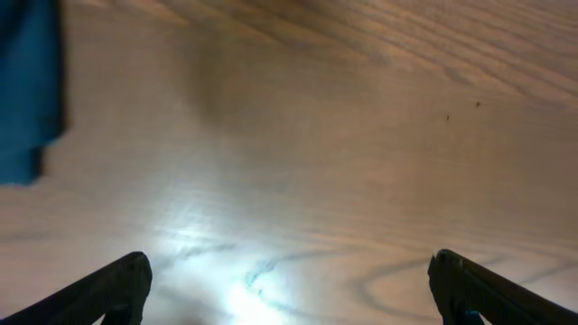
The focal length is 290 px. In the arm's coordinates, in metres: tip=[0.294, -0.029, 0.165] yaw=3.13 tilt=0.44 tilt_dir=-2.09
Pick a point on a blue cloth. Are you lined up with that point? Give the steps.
Blue cloth: pixel (31, 68)
Going straight down, the gripper lands at: (247, 185)
Offset right in the image ≈ -0.154 m
Offset up in the image ≈ 0.092 m
Image right, in the arm's axes = (cos(yaw), sin(yaw)) = (cos(3.13), sin(3.13)) = (-1.000, 0.012)
Image up, in the arm's axes = (-sin(yaw), cos(yaw)) = (-0.012, -1.000)
Move = offset right · image right + offset up · image up = -0.154 · (-1.000, 0.012) + 0.092 · (-0.012, -1.000) = (0.153, -0.094) m
New position = tip + move = (0.294, -0.029) + (0.153, -0.094) = (0.447, -0.123) m
Length of the move = √(0.153² + (-0.094)²) = 0.180 m
Lined up (within 0.02 m)? 0.180 ≥ 0.02, so no
